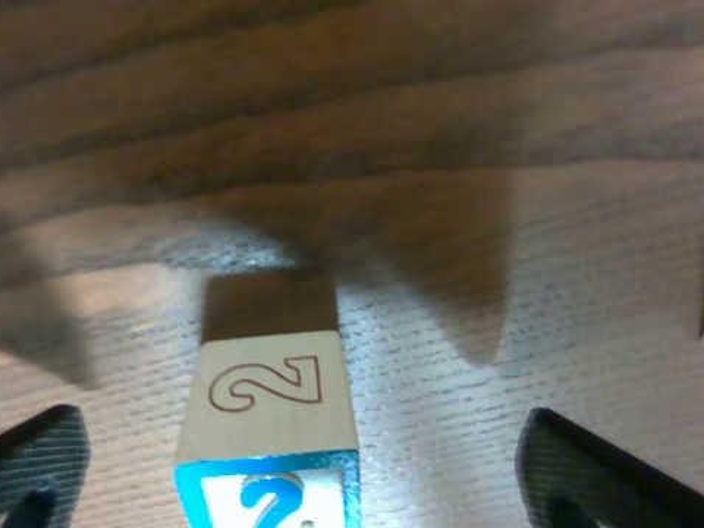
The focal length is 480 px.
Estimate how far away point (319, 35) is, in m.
0.072
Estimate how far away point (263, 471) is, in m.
0.074
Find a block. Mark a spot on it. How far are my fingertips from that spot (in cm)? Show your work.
Where the fingertips would meet: at (294, 433), depth ≈ 9.5 cm
Block: at (267, 464), depth ≈ 7.3 cm
Ahead = object depth − fingertip depth = 7.3 − 9.5 = -2.2 cm
Right of the fingertips ≈ -0.4 cm
Down from the fingertips ≈ -0.3 cm
Straight-line distance = √(ahead² + right² + down²) = √((-2.2)² + (-0.4)² + (-0.3)²) = 2.3 cm
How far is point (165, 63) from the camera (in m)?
0.074
